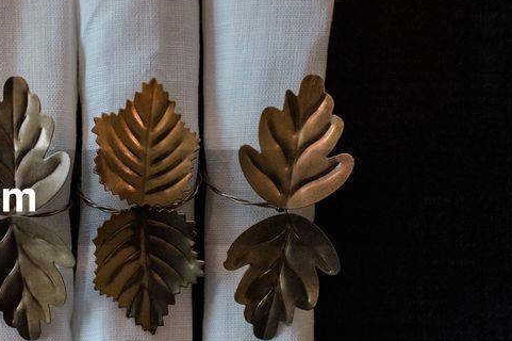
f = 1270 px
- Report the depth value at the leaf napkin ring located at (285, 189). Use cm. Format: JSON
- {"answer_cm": 42.5}
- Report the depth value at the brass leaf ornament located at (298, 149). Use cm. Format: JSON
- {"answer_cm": 42.6}
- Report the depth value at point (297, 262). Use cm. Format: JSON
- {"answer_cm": 42.7}
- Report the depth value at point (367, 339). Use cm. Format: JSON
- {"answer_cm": 46.6}
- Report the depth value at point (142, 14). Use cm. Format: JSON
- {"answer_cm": 43.2}
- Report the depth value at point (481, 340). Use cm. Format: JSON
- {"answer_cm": 46.8}
